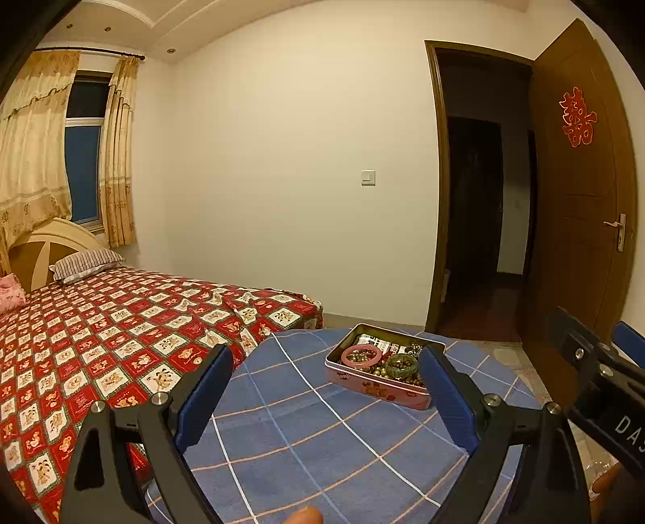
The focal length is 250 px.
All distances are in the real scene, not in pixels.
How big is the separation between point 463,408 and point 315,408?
34.6 cm

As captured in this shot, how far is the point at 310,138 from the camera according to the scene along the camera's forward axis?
4.786 feet

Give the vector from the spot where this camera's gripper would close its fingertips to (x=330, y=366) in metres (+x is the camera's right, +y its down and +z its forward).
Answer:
(0.009, 0.122, 0.288)

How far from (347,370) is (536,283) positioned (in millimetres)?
1710

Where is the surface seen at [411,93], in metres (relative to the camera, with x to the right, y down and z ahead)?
(0.537, -1.145, 1.161)

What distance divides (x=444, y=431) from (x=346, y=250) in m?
1.383

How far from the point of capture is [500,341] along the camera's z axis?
1.453 meters

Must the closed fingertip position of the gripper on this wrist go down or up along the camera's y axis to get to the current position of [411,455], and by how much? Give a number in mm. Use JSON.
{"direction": "down", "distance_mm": 208}

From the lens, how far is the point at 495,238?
8.480ft

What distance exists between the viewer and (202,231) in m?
1.963

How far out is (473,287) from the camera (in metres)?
2.530

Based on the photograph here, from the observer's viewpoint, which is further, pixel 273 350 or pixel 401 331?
pixel 401 331

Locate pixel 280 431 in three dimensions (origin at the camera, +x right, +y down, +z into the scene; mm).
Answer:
(-67, 228, 315)

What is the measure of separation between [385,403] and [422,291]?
1.284 metres

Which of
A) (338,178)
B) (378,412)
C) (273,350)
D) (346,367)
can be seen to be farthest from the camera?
(338,178)

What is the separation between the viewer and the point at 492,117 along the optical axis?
6.906 feet

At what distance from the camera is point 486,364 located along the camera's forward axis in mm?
410

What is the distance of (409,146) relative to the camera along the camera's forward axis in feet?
4.221

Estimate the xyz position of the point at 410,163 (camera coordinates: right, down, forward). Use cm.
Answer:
(51.4, -68.7, 131.7)

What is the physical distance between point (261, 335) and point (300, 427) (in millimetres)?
298

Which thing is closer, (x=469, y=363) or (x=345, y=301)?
(x=469, y=363)

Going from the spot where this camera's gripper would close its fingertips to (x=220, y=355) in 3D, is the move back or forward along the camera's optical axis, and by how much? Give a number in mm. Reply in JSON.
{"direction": "back", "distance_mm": 31}

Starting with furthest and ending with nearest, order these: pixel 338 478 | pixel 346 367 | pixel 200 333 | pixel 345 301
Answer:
pixel 345 301 > pixel 200 333 > pixel 346 367 > pixel 338 478

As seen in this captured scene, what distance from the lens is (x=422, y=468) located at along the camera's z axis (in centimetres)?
23.6

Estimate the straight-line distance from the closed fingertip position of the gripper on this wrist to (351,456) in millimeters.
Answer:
254

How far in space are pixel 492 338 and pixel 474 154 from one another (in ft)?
7.297

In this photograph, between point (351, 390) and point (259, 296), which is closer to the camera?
point (351, 390)
